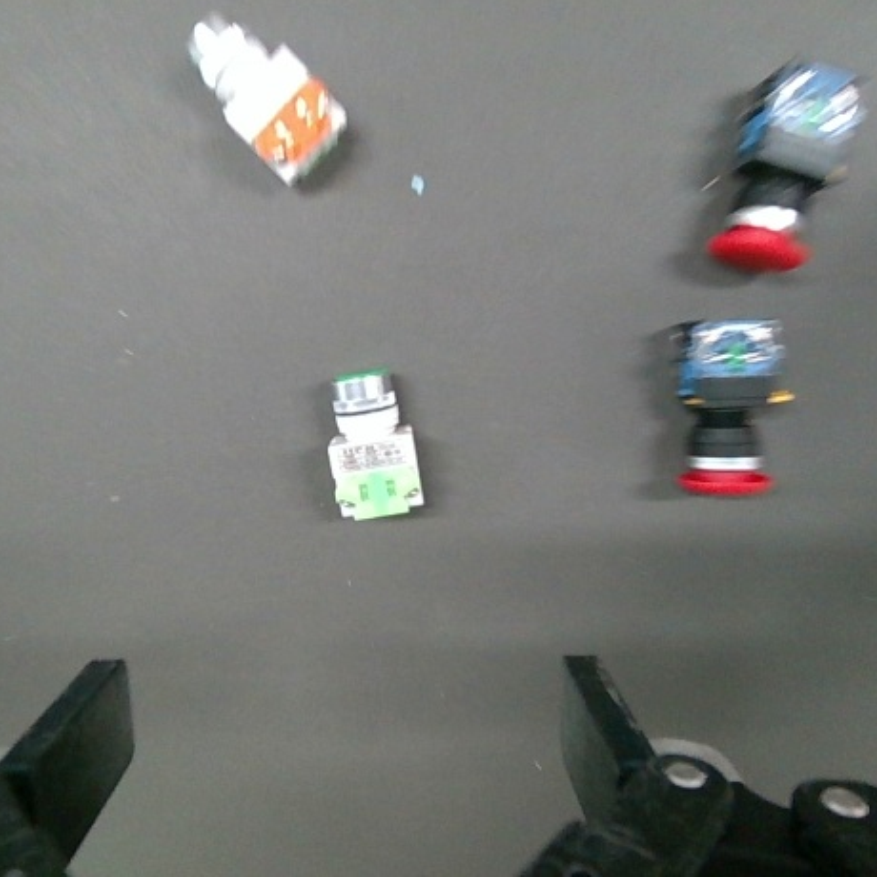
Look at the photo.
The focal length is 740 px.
Input: Is the fingertip distance to the orange-capped white switch shorter than 0.3 metres?
Output: yes
